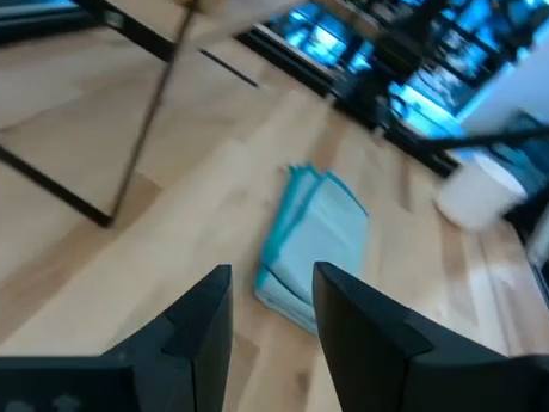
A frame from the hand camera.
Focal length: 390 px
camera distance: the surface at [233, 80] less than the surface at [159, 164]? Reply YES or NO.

NO

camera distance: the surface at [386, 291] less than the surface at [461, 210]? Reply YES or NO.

YES

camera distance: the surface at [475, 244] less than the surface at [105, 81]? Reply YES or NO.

NO

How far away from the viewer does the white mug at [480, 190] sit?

about 57.7 cm

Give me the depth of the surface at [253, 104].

about 56.3 cm

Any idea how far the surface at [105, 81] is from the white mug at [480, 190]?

about 51.6 cm

